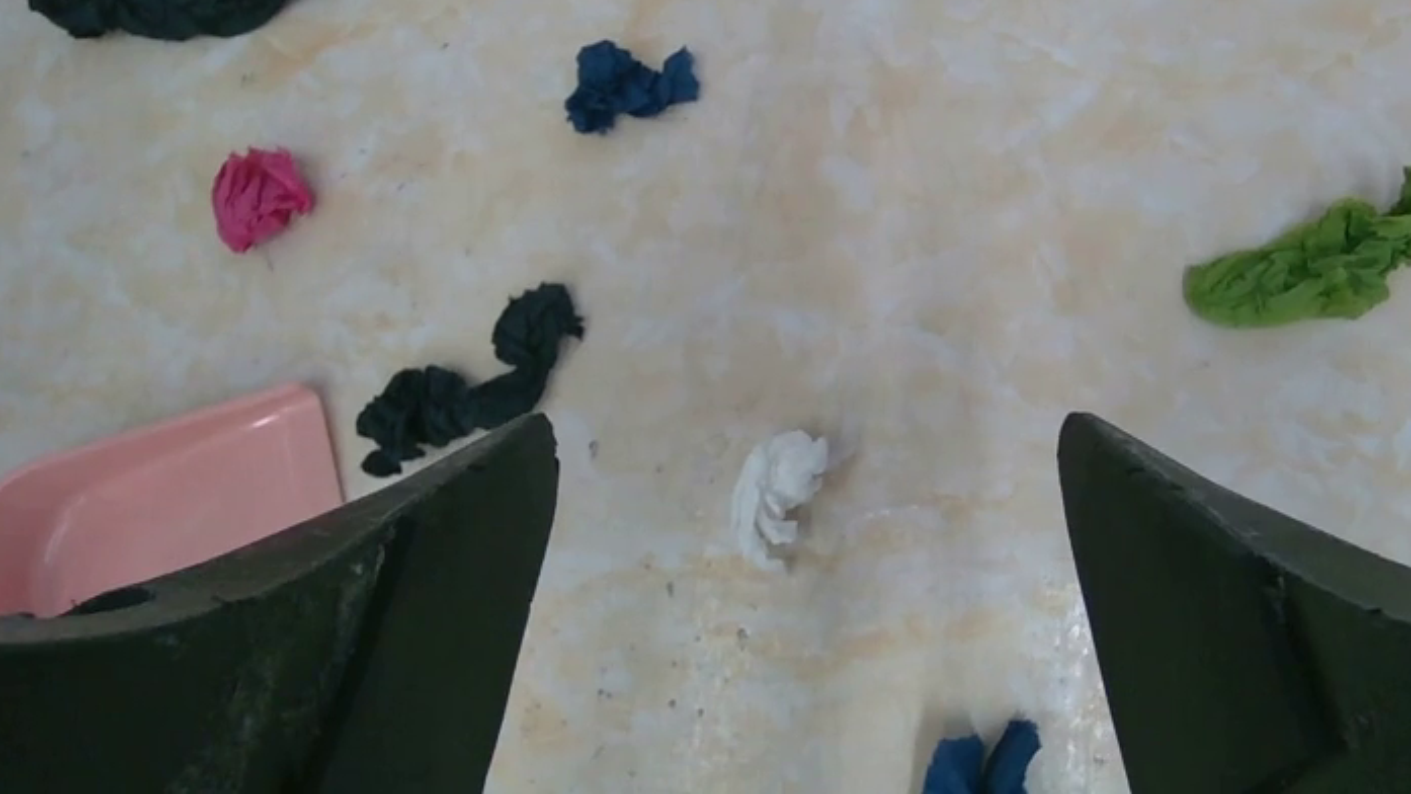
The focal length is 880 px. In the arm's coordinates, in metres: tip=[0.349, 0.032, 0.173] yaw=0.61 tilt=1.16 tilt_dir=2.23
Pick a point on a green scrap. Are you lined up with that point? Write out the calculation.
Green scrap: at (1339, 258)
Going straight down, the gripper lands at: (866, 502)
Error right in the picture ≈ 0.160 m
Error up in the picture ≈ 0.077 m
Picture right, in the arm's axes = (cos(yaw), sin(yaw)) = (cos(0.61), sin(0.61)) = (0.820, 0.573)
Picture up, in the arm's axes = (-sin(yaw), cos(yaw)) = (-0.573, 0.820)
Move = error right × picture right + error up × picture up = 0.160 × (0.820, 0.573) + 0.077 × (-0.573, 0.820) = (0.087, 0.155) m
Goal = tip + move = (0.349, 0.032) + (0.087, 0.155) = (0.436, 0.187) m
Distance to move = √(0.087² + 0.155²) = 0.178 m
Lined up (within 0.02 m)? 0.178 ≥ 0.02, so no
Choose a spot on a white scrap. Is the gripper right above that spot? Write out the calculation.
White scrap: at (778, 493)
Going straight down, the gripper lands at: (866, 502)
Error right in the picture ≈ -0.027 m
Error up in the picture ≈ 0.002 m
Picture right, in the arm's axes = (cos(yaw), sin(yaw)) = (cos(0.61), sin(0.61)) = (0.820, 0.573)
Picture up, in the arm's axes = (-sin(yaw), cos(yaw)) = (-0.573, 0.820)
Move = error right × picture right + error up × picture up = -0.027 × (0.820, 0.573) + 0.002 × (-0.573, 0.820) = (-0.023, -0.014) m
Goal = tip + move = (0.349, 0.032) + (-0.023, -0.014) = (0.326, 0.018) m
Distance to move = √((-0.023)² + (-0.014)²) = 0.027 m
Lined up (within 0.02 m)? 0.027 ≥ 0.02, so no
